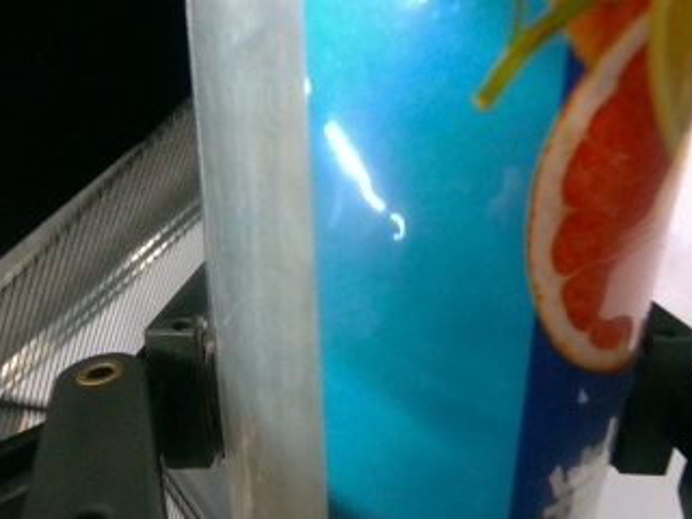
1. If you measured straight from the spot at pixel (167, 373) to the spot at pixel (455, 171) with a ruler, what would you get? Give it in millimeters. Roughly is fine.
About 52 millimetres
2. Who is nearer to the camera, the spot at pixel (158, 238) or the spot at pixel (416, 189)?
The spot at pixel (416, 189)
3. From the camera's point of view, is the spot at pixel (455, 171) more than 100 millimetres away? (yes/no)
No
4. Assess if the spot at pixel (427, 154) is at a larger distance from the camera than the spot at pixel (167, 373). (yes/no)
No
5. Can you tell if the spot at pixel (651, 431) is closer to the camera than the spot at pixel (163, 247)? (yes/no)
Yes
